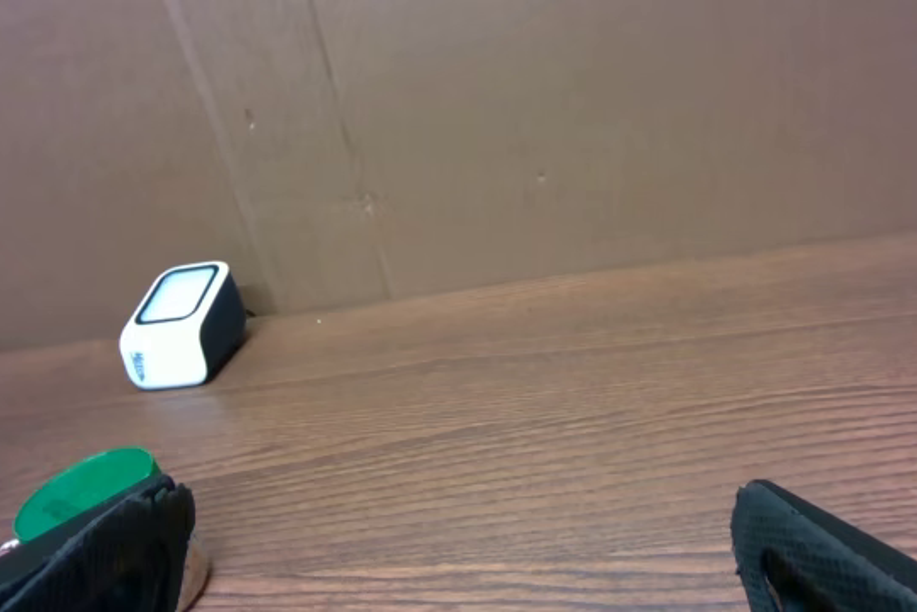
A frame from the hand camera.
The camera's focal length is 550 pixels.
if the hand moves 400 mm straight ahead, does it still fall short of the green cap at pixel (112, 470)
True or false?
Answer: false
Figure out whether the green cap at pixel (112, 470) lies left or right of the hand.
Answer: left
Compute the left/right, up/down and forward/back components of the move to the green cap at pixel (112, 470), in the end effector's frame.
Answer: 198 mm left, 136 mm down, 161 mm forward
